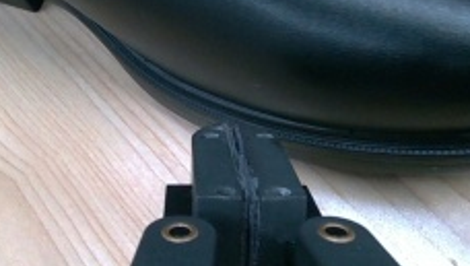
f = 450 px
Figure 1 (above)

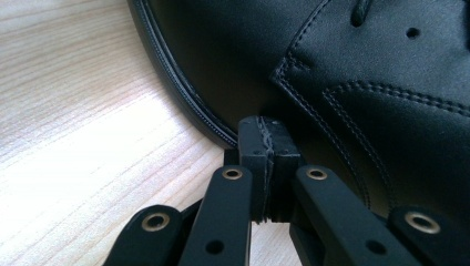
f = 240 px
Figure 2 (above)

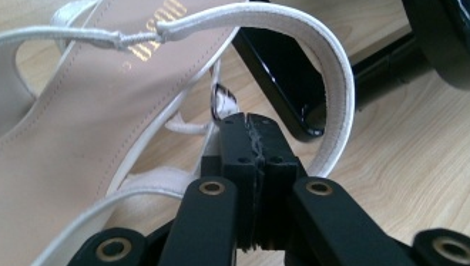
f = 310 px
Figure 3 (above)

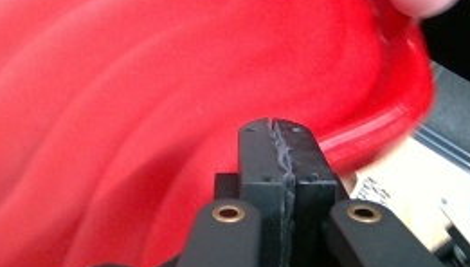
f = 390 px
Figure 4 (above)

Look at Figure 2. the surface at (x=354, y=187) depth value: 84mm
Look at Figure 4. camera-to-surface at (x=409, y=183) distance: 518mm
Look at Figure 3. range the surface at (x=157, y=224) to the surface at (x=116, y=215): 21mm
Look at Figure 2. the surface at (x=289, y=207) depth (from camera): 86mm
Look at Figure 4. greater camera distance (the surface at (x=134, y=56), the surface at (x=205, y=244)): The surface at (x=134, y=56)
